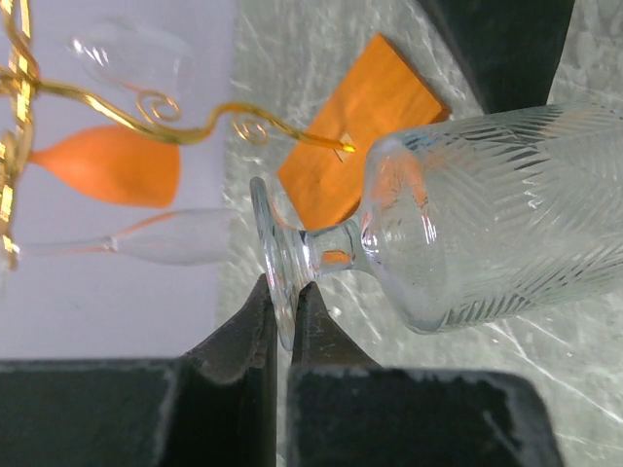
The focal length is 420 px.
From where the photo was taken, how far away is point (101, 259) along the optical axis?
0.582 meters

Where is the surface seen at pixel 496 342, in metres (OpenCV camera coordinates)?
(0.163, 0.096, 0.367)

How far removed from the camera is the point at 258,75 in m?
0.612

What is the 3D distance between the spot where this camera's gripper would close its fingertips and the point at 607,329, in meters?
0.281

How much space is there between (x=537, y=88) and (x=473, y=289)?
0.095 m

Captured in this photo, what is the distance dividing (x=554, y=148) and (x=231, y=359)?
0.331 ft

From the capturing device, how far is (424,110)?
1.293 ft

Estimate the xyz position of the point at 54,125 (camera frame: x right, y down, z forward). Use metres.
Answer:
(-0.320, -0.134, 0.520)

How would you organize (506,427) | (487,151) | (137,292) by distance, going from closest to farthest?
(506,427) < (487,151) < (137,292)

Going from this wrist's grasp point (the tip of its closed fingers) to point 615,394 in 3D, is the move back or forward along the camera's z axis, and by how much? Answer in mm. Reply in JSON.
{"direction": "forward", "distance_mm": 155}

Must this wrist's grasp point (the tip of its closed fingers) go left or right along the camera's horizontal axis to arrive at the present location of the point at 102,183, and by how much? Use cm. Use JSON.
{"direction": "left", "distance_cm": 18.6}

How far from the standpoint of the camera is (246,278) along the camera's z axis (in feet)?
2.098

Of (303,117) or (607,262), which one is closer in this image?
(607,262)

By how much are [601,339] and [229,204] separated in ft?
1.697

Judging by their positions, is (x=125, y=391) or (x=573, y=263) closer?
(x=125, y=391)

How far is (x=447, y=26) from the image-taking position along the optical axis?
149mm

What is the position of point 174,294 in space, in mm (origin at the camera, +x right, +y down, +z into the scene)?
(-216, 96, 661)

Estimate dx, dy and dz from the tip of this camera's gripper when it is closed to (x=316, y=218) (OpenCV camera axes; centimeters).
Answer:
(1.3, -3.6, 35.2)

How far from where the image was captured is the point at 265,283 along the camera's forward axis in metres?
0.130

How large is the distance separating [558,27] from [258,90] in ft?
1.656

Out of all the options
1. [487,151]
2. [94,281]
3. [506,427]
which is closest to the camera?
[506,427]

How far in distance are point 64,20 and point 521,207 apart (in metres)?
0.592

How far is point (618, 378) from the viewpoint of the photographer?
0.995 feet

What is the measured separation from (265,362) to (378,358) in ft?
1.340

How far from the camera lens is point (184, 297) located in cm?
67.1

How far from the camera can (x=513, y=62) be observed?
0.513 ft
